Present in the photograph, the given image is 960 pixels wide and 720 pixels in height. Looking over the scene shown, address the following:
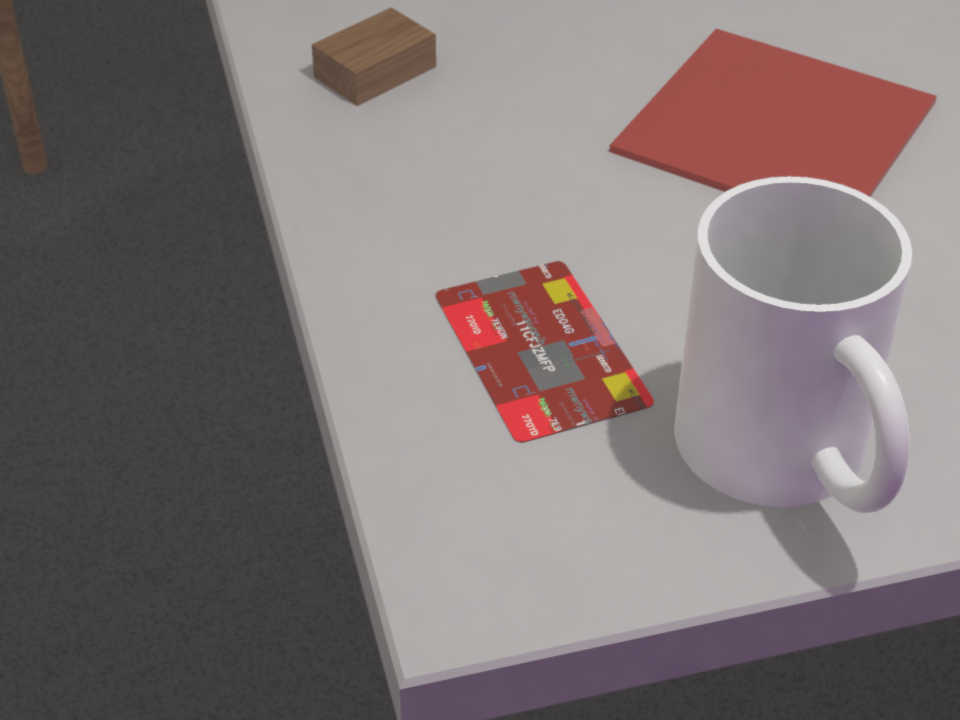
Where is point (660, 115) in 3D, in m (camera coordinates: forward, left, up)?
(0.709, -0.078, 0.106)

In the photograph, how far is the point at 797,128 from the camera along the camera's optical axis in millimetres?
702

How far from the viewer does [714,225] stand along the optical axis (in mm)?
530

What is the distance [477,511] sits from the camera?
1.801ft

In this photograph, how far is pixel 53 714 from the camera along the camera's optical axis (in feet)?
4.50

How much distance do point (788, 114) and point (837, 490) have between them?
0.782 feet

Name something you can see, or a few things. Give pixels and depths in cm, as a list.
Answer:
- card [542,351]: 60.5 cm
- block [374,56]: 71.8 cm

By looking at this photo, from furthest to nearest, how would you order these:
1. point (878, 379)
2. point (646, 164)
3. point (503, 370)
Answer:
1. point (646, 164)
2. point (503, 370)
3. point (878, 379)

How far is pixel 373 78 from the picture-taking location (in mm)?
718

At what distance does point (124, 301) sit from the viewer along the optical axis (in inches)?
68.99

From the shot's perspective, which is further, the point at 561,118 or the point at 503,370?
the point at 561,118

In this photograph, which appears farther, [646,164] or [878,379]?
[646,164]

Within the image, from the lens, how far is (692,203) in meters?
0.67

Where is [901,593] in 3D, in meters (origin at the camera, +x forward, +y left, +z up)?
(0.535, -0.138, -0.076)

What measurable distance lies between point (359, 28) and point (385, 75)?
2.9cm

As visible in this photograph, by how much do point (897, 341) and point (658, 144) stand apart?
0.469 feet

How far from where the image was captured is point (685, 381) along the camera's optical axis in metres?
0.55

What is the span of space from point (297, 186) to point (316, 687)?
79.8 centimetres
